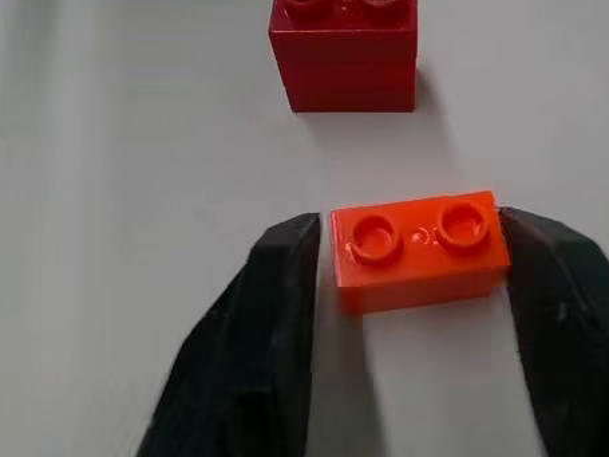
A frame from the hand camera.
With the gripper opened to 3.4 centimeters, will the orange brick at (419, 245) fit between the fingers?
Yes

